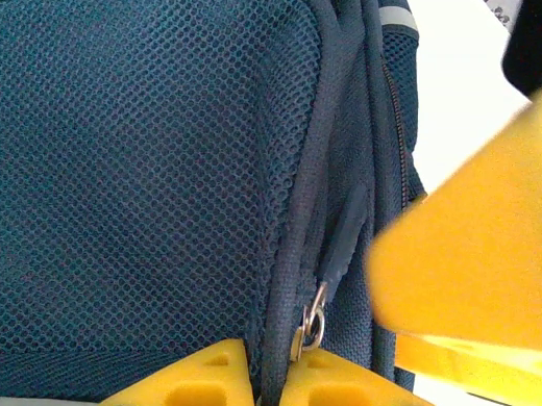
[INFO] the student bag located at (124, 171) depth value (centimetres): 12.1
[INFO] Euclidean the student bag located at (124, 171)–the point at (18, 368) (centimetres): 6.4
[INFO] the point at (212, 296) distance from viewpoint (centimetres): 11.2
